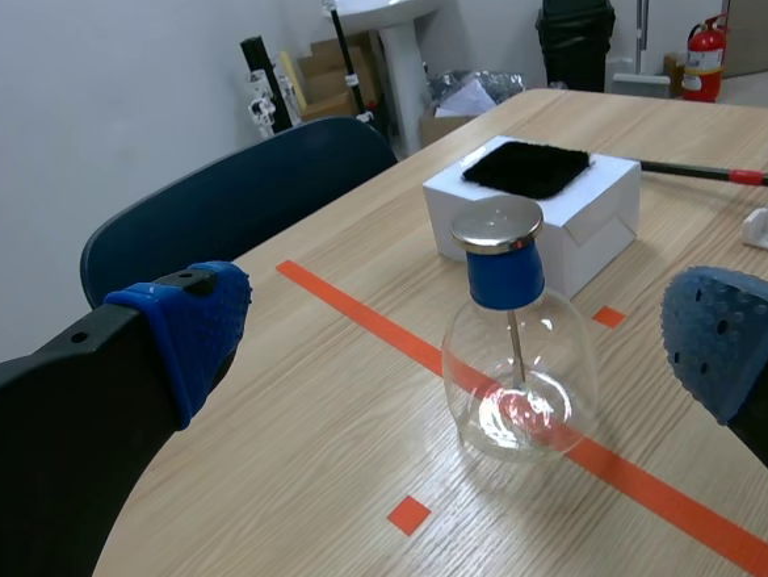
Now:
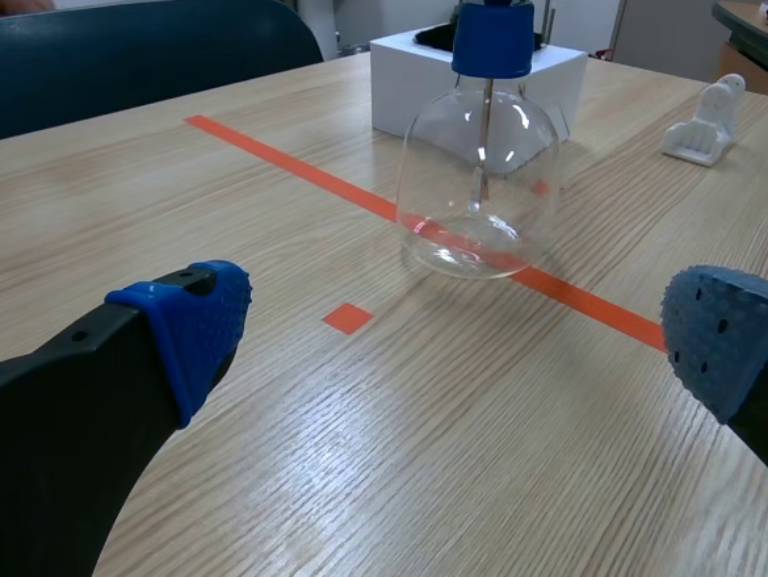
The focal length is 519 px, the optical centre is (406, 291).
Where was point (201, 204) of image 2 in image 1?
[290, 377]
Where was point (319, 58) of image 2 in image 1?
[393, 160]
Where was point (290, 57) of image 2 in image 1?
[366, 170]
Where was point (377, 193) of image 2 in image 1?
[440, 347]
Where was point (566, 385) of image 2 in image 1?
out of view
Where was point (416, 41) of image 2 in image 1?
[464, 178]
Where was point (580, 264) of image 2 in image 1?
[635, 428]
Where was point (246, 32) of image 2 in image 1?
[323, 156]
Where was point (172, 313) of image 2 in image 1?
on the gripper
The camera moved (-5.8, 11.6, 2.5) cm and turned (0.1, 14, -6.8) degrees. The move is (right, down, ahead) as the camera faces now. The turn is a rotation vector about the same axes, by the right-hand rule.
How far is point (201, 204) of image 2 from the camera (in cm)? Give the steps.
In image 1: (290, 377)
Lens distortion: small
Corrected for the turn = (290, 377) rotated by (-0.1, -14, 6.8) degrees = (136, 362)
Parallax in y = 362 - 204 = 158 px
Pixels from centre = 362 - 291 = 71 px
Depth = (focal length * move down - pixels from centre * move ahead) / parallax = (519 * 11.6 - 71 * 2.5) / 158 = (6020.4 - 177.5) / 158 = 5842.9 / 158 = 37.0 cm
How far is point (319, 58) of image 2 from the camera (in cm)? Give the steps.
In image 1: (393, 160)
Lens distortion: small
Corrected for the turn = (393, 160) rotated by (-0.1, -14, 6.8) degrees = (279, 148)
Parallax in y = 148 - 58 = 90 px
Pixels from centre = 148 - 291 = -143 px
Depth = (focal length * move down - pixels from centre * move ahead) / parallax = (519 * 11.6 - (-143) * 2.5) / 90 = (6020.4 - (-357.5)) / 90 = 6377.9 / 90 = 70.9 cm
